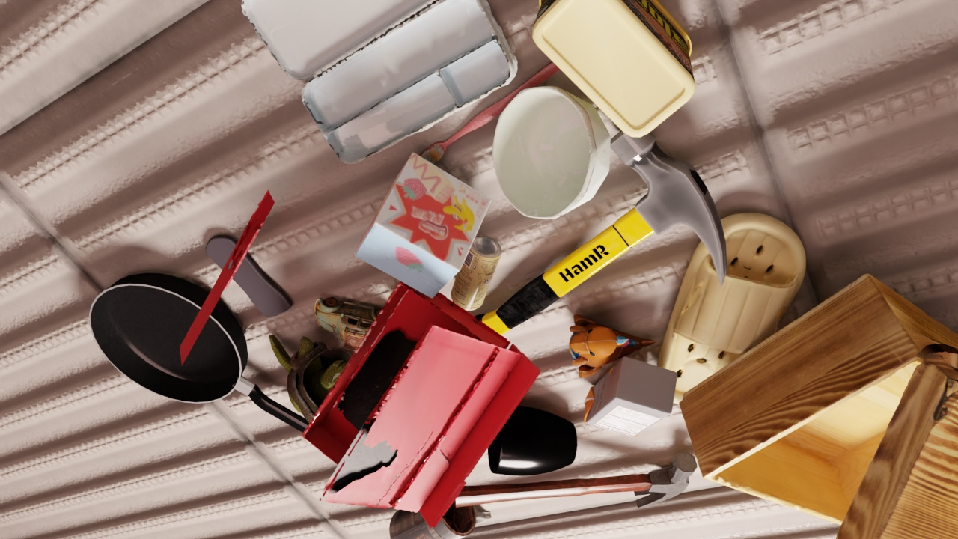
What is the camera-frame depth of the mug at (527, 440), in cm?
87.7
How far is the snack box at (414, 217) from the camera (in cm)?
67.8
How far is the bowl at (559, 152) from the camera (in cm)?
62.4
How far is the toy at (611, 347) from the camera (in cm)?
74.7
